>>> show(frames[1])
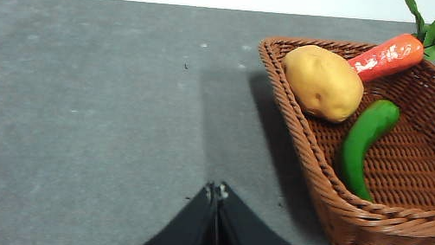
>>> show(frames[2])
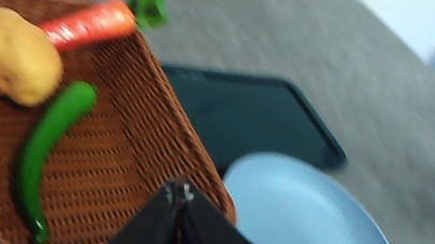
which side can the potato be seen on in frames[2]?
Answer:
left
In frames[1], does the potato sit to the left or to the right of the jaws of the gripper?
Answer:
right
